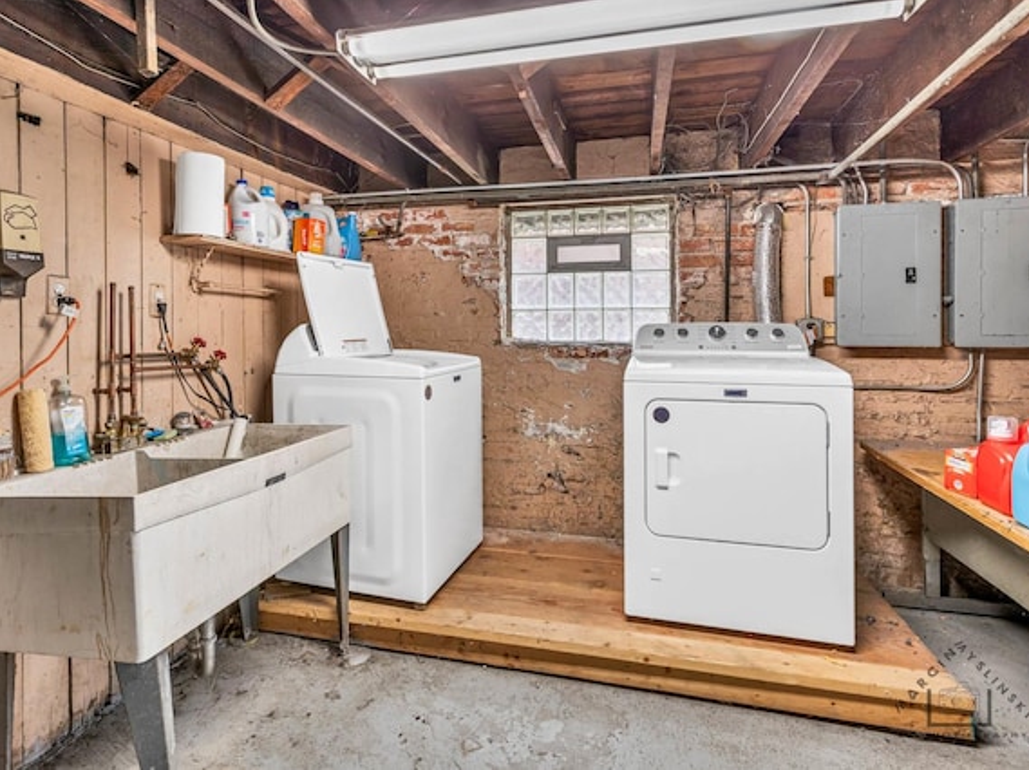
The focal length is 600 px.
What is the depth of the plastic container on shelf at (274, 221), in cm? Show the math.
Edges: (272, 186), (279, 250)
Physical size ~ 30.5 cm
Size in pixels = sqrt((279 - 272)**2 + (250 - 186)**2) = 64 px
Depth = focal length * physical size / size in pixels = 600 * 30.5 / 64 = 285.9 cm
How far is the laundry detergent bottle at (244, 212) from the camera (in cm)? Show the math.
Edges: (243, 178), (249, 244)
Physical size ~ 29.1 cm
Size in pixels = sqrt((249 - 243)**2 + (244 - 178)**2) = 66 px
Depth = focal length * physical size / size in pixels = 600 * 29.1 / 66 = 264.5 cm
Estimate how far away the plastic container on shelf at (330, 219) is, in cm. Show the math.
Edges: (310, 193), (341, 257)
Physical size ~ 38.4 cm
Size in pixels = sqrt((341 - 310)**2 + (257 - 193)**2) = 71 px
Depth = focal length * physical size / size in pixels = 600 * 38.4 / 71 = 324.5 cm
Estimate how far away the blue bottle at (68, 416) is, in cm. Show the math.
Edges: (63, 377), (73, 465)
Physical size ~ 28.9 cm
Size in pixels = sqrt((73 - 63)**2 + (465 - 377)**2) = 89 px
Depth = focal length * physical size / size in pixels = 600 * 28.9 / 89 = 194.8 cm
